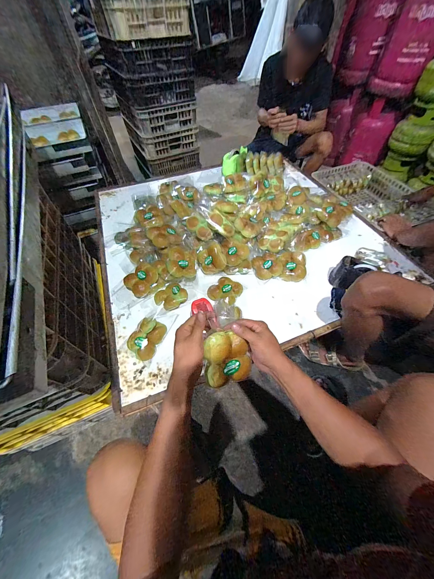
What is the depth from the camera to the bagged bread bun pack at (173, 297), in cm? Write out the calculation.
Opposite edges: (157, 305), (184, 288)
True size parallel to the image plane ≈ 11.5 cm
Size in pixels = √((184 − 157)² + (305 − 288)²) = 32 px
Focal length ≈ 210 px
Depth = focal length × true size / size in pixels = 210 × 11.5 / 32 = 75.5 cm
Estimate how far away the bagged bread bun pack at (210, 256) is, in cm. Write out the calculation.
Opposite edges: (212, 241), (212, 274)
True size parallel to the image plane ≈ 12.9 cm
Size in pixels = 274 − 241 = 33 px
Depth = focal length × true size / size in pixels = 210 × 12.9 / 33 = 82.1 cm
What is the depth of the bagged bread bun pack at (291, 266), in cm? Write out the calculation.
Opposite edges: (293, 251), (293, 281)
True size parallel to the image plane ≈ 12.0 cm
Size in pixels = 281 − 251 = 30 px
Depth = focal length × true size / size in pixels = 210 × 12.0 / 30 = 84.0 cm
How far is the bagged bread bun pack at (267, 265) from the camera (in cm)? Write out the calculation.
Opposite edges: (252, 266), (282, 266)
True size parallel to the image plane ≈ 12.2 cm
Size in pixels = 282 − 252 = 30 px
Depth = focal length × true size / size in pixels = 210 × 12.2 / 30 = 85.4 cm
